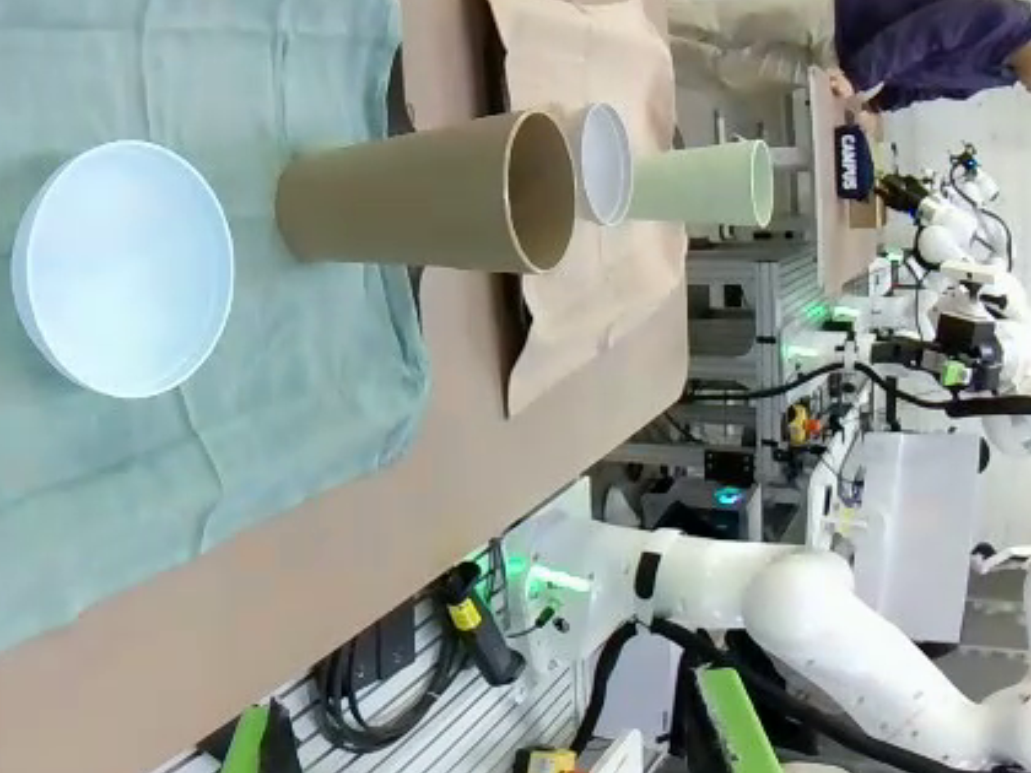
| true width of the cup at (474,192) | 0.073 meters. |
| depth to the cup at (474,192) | 0.460 meters. |
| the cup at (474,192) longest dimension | 0.183 meters. |
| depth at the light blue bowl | 0.415 meters. |
